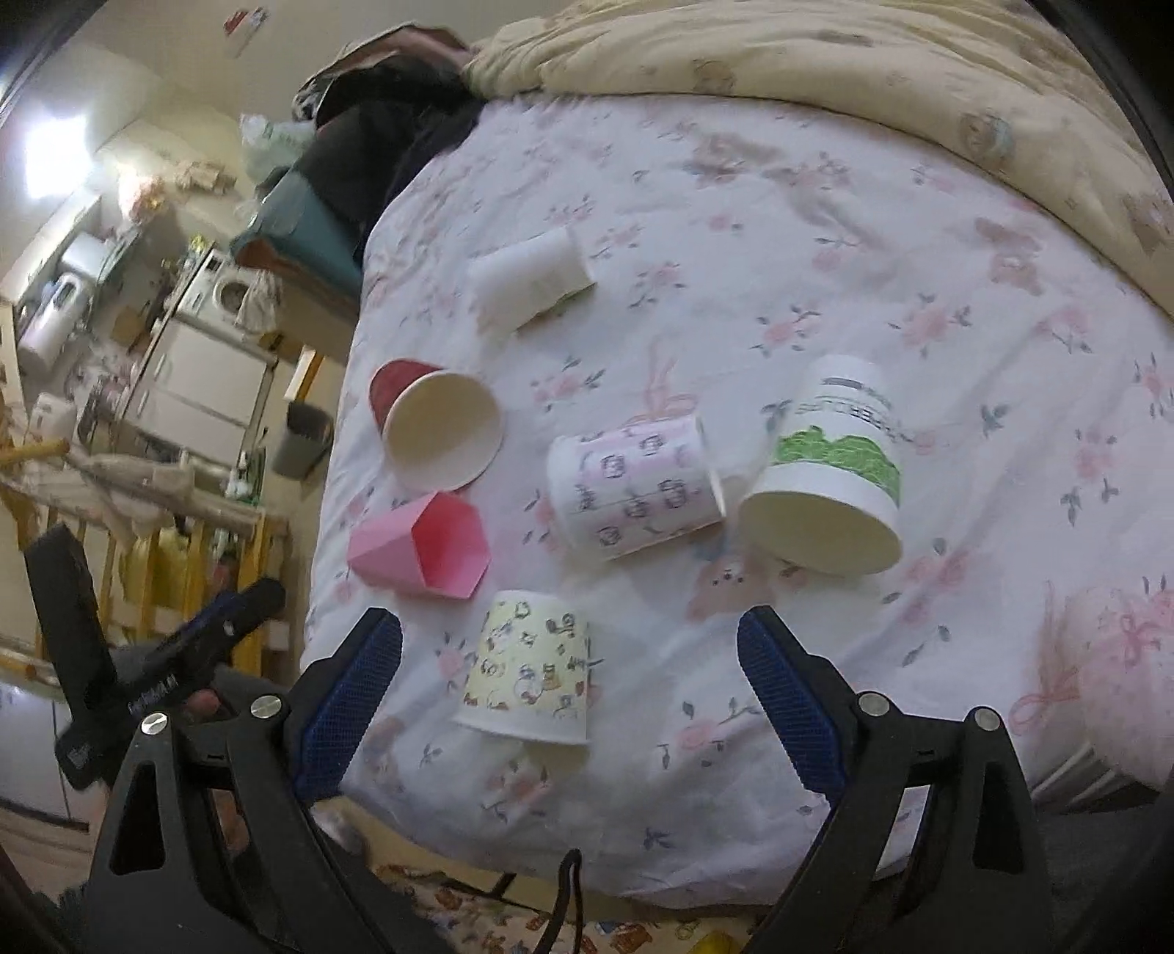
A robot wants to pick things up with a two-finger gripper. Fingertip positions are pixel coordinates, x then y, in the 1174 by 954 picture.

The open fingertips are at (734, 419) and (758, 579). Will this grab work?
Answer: No

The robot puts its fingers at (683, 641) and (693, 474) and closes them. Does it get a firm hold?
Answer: No

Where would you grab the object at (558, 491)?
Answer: [[632, 575], [649, 417]]

